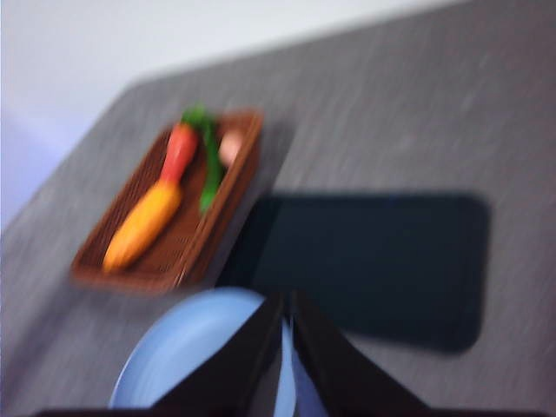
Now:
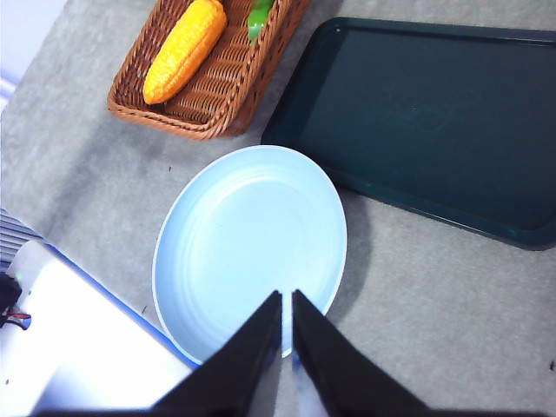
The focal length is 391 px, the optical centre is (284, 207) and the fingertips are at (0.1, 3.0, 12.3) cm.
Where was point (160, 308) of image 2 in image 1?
out of view
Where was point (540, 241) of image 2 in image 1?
[456, 346]
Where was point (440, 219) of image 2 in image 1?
[374, 338]
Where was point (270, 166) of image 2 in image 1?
[225, 307]
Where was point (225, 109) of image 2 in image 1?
[181, 265]
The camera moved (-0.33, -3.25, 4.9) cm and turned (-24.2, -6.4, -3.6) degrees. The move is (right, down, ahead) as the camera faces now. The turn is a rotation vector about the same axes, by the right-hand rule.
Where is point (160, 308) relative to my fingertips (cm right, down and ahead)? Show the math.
In image 1: out of view, so can't triangulate
Depth ≈ 35.4 cm
Right of the camera = (x − centre x) × depth / focal length = (160 − 284) × 35.4 / 391 = -11.2 cm
Down from the camera = (y − centre y) × depth / focal length = (308 − 207) × 35.4 / 391 = 9.1 cm
Offset = (right, down, depth) − fingertips = (-11.2, 9.1, 35.4) − (0.1, 3.0, 12.3) = (-11.3, 6.1, 23.1) cm
Between the fingers? no
